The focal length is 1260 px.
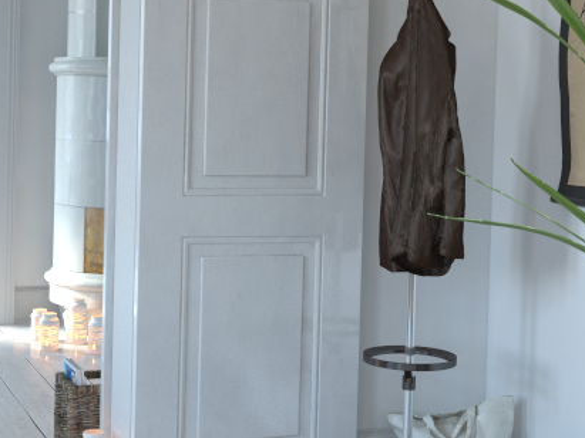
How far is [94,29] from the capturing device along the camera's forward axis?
595 cm

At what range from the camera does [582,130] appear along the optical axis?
3427 millimetres

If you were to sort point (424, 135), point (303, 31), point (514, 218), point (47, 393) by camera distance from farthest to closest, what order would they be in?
point (47, 393) > point (514, 218) > point (303, 31) > point (424, 135)

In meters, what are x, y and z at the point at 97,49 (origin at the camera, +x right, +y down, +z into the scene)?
(-0.93, -0.81, 5.98)

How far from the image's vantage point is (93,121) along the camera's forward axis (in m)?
5.93

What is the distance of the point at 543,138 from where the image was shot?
364cm

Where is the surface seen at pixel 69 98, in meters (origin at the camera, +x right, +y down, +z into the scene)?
(-1.07, -0.58, 6.00)

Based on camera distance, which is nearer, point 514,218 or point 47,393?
point 514,218

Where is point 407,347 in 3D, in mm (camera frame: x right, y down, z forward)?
(310, 346, 3457)

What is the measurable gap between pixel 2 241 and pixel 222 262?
10.1ft

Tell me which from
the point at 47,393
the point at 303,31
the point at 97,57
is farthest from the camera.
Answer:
the point at 97,57

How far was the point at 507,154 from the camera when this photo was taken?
3.82 m

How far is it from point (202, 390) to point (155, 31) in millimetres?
995

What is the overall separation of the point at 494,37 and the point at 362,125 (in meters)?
0.56

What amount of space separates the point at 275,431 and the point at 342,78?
1017 mm

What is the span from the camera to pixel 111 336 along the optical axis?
12.4ft

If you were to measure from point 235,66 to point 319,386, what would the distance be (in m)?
0.95

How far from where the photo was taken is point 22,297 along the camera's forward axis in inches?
252

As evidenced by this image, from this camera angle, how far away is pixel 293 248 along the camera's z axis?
11.8ft

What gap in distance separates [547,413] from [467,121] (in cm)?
89

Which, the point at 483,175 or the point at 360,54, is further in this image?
the point at 483,175

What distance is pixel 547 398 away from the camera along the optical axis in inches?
144

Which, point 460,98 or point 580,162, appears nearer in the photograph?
point 580,162
